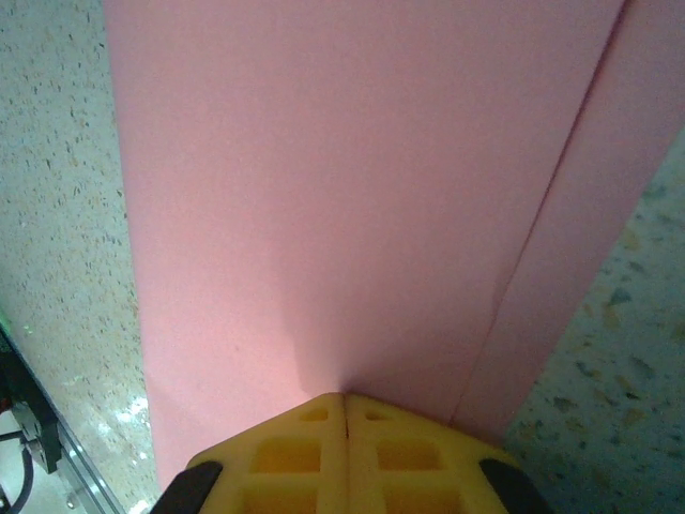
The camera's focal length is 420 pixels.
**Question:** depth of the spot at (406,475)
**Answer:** 6.0 centimeters

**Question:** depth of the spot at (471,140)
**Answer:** 5.8 centimeters

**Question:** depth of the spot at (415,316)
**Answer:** 7.3 centimeters

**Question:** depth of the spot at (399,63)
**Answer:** 6.1 centimeters

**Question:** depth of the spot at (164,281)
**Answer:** 12.8 centimeters

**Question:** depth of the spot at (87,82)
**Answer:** 13.3 centimeters

